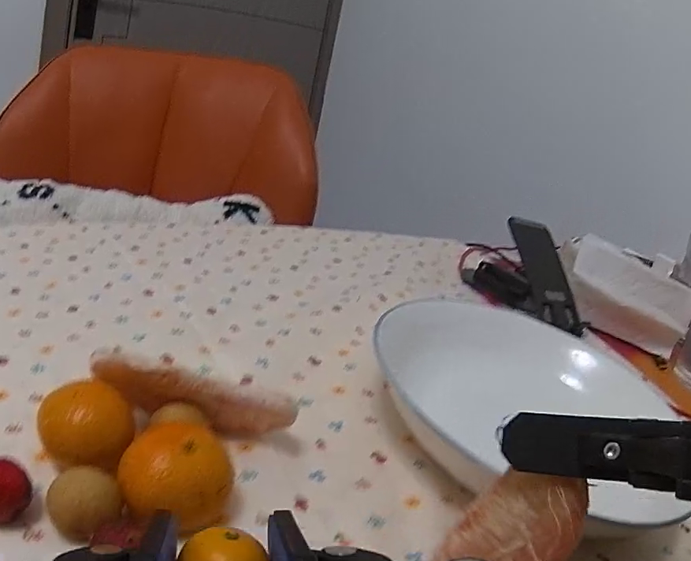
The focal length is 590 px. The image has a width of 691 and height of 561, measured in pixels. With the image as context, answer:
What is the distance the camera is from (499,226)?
50.71 inches

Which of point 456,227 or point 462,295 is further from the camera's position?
point 456,227

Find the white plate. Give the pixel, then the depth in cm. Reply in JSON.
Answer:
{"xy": [436, 363], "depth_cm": 34.8}

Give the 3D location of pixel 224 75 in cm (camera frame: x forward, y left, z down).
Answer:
(83.2, 16.8, -31.3)

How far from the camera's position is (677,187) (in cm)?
92.2

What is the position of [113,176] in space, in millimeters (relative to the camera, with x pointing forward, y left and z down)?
(809, 332, -162)

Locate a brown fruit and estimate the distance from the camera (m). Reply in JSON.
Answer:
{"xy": [83, 503], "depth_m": 0.170}

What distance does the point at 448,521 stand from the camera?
0.789 feet

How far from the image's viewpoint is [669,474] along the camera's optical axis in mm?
124

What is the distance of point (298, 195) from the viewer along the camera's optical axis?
776mm

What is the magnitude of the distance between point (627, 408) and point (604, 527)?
6.07 inches

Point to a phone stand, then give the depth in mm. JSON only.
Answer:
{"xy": [543, 273], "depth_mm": 531}

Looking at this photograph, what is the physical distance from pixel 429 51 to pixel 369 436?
1.38 m

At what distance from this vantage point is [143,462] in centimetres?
18.5

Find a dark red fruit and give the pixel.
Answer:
[117,536]

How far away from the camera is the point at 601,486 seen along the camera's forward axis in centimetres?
29.2

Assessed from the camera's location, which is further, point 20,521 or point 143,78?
point 143,78

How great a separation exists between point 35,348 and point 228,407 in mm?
124

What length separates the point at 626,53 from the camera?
38.83 inches

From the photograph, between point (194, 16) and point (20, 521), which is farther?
point (194, 16)

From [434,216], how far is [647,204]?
59.4 cm

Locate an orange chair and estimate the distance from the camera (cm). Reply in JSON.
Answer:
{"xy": [153, 135], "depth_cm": 82.2}
